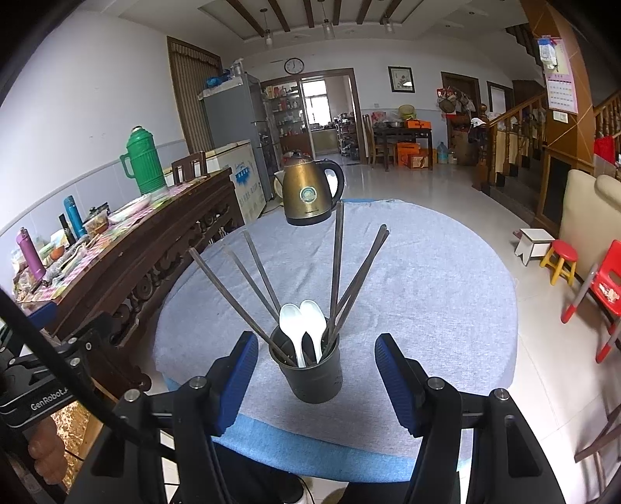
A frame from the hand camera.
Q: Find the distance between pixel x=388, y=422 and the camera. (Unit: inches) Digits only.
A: 9
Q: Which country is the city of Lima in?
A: Peru
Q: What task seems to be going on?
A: Handling utensils with a gripper
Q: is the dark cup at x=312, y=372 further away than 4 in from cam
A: Yes.
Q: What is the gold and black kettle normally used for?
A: Boiling water
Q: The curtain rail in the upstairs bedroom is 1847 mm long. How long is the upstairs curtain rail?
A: 1847 mm
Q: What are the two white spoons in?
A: A dark grey cup
